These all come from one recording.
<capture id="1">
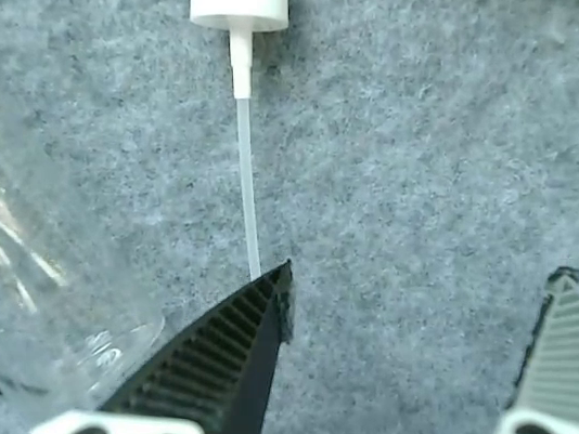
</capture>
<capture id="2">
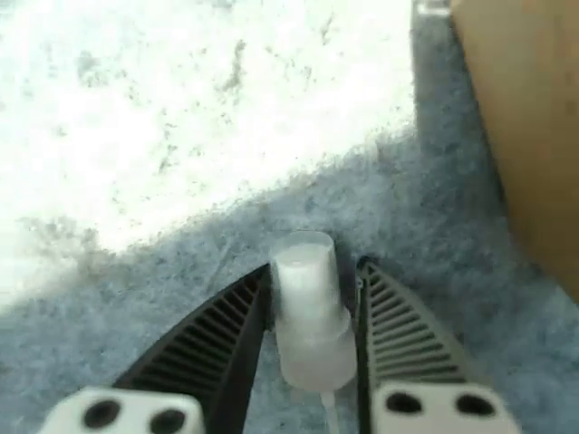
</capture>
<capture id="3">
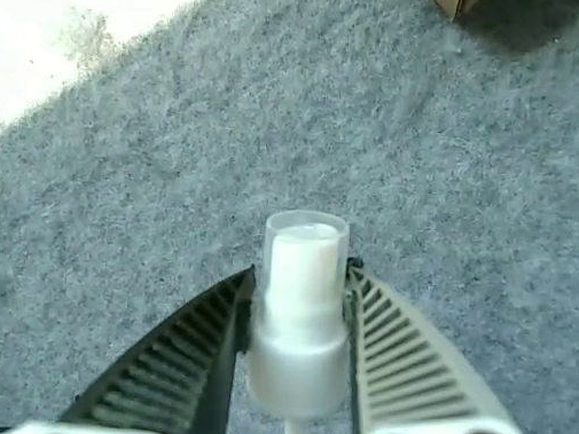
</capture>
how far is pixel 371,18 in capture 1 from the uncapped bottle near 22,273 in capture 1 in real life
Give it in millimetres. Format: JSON {"result_mm": 128}
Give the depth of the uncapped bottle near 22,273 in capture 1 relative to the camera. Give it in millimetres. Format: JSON {"result_mm": 156}
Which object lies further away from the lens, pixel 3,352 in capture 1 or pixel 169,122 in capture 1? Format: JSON {"result": "pixel 3,352 in capture 1"}
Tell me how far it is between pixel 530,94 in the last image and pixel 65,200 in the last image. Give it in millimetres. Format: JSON {"result_mm": 188}
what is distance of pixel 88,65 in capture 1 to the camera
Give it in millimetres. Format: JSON {"result_mm": 135}
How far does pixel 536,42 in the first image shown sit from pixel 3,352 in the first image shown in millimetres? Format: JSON {"result_mm": 183}
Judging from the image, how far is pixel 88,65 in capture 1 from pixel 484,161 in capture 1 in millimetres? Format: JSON {"result_mm": 110}
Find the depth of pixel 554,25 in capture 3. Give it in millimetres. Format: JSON {"result_mm": 173}
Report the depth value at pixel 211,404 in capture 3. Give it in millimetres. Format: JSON {"result_mm": 97}
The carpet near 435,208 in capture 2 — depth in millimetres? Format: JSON {"result_mm": 99}
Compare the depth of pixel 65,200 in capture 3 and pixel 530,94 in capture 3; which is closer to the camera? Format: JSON {"result": "pixel 530,94 in capture 3"}
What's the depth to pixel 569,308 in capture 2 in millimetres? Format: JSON {"result_mm": 113}
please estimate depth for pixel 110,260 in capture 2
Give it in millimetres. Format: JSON {"result_mm": 109}
